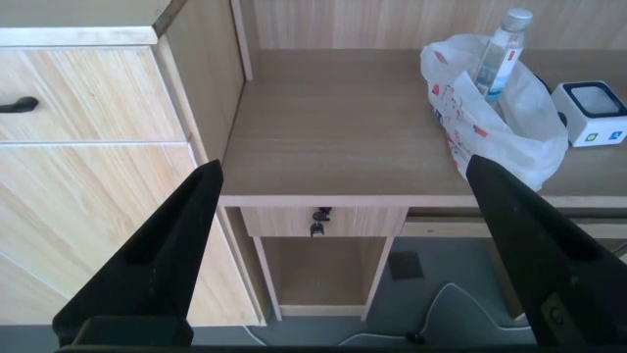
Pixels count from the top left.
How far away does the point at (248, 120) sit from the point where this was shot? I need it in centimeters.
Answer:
62.6 centimeters.
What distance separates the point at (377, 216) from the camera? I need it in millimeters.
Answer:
565 millimeters.
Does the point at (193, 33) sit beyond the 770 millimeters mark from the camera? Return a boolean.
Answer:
False
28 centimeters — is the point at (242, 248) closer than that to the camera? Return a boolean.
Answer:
False
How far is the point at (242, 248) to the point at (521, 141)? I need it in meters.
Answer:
0.535 meters.
